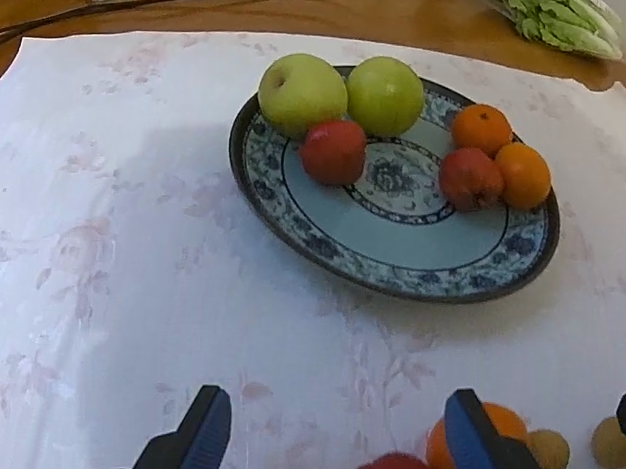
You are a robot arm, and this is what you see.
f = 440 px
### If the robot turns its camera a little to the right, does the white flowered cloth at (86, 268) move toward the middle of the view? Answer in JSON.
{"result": "no"}

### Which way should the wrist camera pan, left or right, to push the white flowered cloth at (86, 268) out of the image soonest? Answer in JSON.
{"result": "right"}

